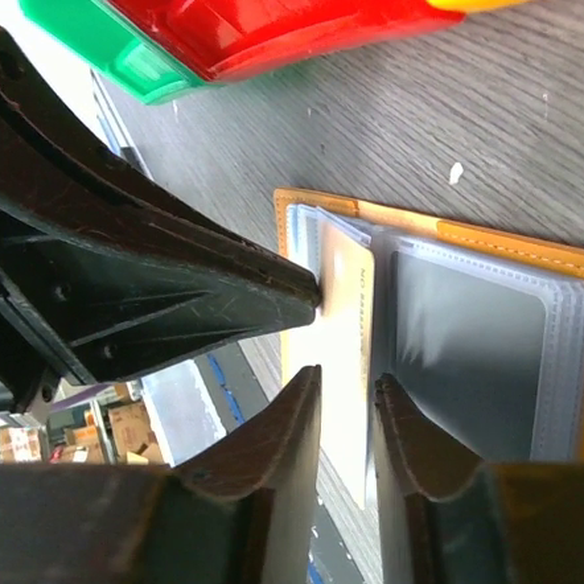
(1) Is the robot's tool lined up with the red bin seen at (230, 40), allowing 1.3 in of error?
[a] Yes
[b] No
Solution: [b]
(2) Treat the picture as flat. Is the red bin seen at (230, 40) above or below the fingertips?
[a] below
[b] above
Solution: [b]
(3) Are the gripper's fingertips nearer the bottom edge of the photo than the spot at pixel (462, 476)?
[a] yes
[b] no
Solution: [b]
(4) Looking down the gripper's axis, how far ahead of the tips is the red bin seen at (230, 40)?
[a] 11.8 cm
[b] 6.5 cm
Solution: [b]
